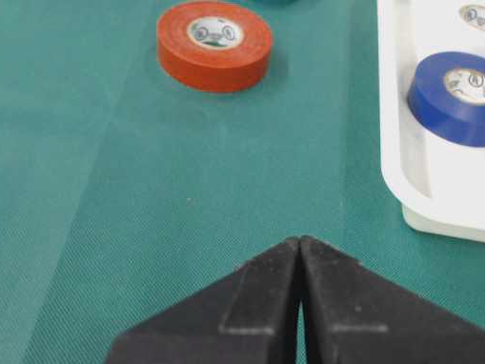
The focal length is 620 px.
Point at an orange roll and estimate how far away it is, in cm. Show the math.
Position in the image: (193, 57)
Endpoints: (157, 46), (271, 46)
Size in pixels = 271 − 157 = 114 px
Actual size ≈ 7.0 cm
Distance from the camera = focal length × actual size / size in pixels = 620 × 7.0 / 114 = 38.1 cm
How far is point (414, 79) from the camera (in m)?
0.389
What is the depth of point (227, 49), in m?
0.385
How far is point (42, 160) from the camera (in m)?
0.330
